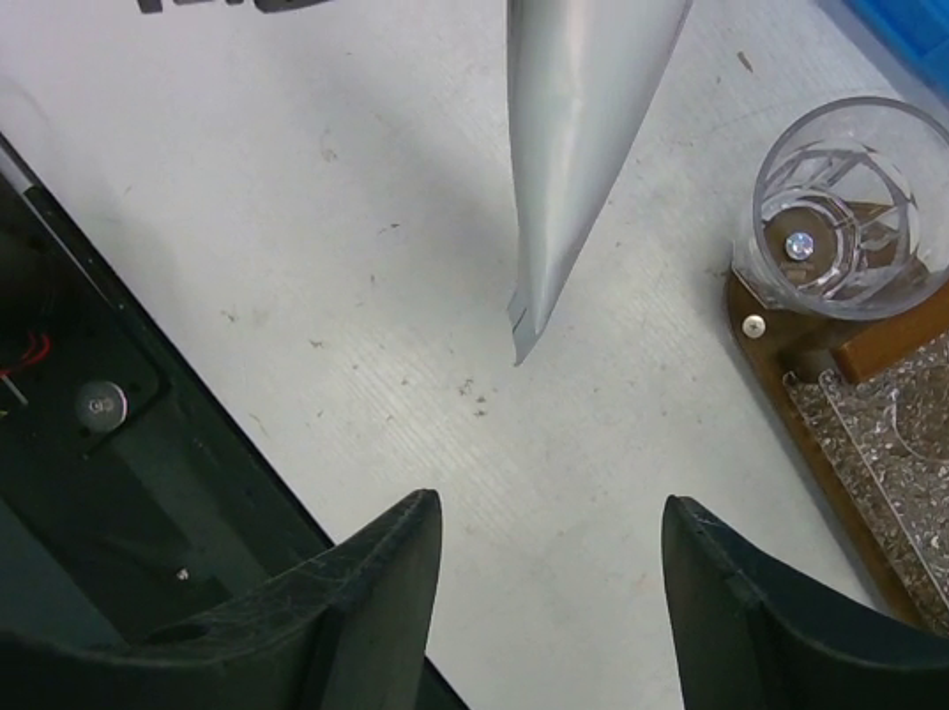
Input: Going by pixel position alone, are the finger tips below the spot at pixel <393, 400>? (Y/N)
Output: Y
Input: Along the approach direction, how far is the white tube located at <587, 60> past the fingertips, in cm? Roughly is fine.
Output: 4 cm
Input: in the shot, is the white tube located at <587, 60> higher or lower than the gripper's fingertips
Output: higher
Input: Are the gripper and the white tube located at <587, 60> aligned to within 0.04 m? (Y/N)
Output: N
